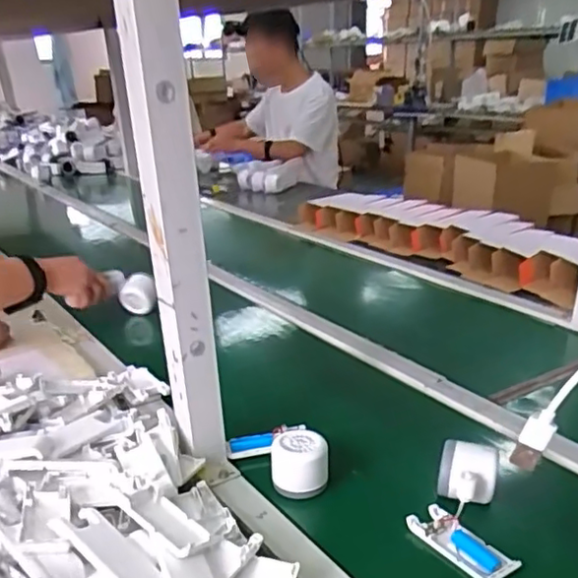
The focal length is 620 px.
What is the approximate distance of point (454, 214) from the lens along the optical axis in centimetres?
155.6

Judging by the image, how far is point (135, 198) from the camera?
259.7cm

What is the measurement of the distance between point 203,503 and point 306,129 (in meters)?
2.193

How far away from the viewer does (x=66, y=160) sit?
2.648 m

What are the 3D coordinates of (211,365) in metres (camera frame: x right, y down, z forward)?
(-0.080, 0.080, 0.635)

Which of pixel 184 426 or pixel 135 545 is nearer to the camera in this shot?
pixel 135 545

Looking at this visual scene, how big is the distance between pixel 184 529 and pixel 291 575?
0.098 meters

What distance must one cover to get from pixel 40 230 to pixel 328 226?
123.8 cm

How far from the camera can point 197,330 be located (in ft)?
2.025

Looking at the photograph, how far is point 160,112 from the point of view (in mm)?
562

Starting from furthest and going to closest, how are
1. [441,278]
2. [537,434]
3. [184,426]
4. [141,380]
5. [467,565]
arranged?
[441,278] > [141,380] > [184,426] > [467,565] > [537,434]

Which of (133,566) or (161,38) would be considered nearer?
(133,566)

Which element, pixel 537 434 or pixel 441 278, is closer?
pixel 537 434

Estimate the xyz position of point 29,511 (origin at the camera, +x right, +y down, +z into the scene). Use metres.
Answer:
(-0.221, 0.188, 0.503)

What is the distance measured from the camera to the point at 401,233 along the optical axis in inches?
59.56

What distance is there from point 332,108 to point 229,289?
57.55 inches

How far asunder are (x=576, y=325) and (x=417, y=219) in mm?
649

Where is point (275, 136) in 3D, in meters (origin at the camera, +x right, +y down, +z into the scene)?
(-0.054, -0.573, 2.628)

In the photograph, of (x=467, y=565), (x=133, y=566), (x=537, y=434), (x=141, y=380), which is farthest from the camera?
(x=141, y=380)

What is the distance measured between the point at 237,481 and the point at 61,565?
0.722 ft

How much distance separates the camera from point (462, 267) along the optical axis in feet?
4.382

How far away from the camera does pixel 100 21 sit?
2.281 metres

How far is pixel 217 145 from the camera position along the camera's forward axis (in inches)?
107.49
